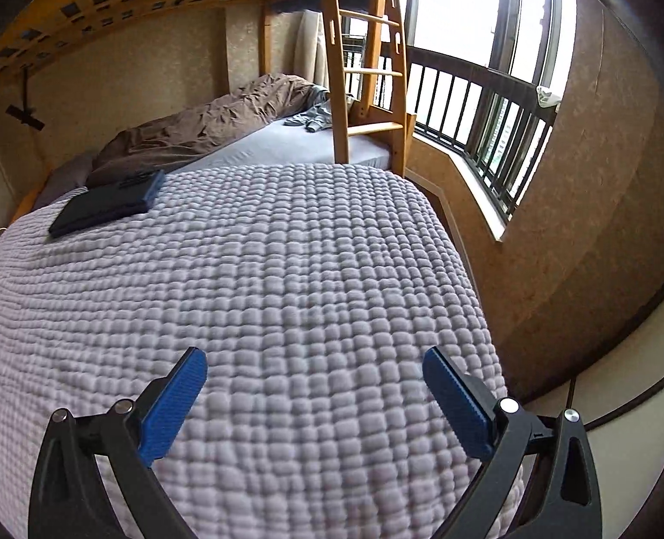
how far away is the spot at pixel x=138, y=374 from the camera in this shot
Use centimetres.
10.5 cm

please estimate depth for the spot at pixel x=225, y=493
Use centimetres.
7.6 cm

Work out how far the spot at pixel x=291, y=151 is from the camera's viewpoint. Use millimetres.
1192 mm

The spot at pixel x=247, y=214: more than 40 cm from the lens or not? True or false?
False

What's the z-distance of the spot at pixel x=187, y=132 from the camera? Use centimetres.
124.1 cm

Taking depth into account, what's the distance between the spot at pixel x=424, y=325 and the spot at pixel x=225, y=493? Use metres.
0.133 m

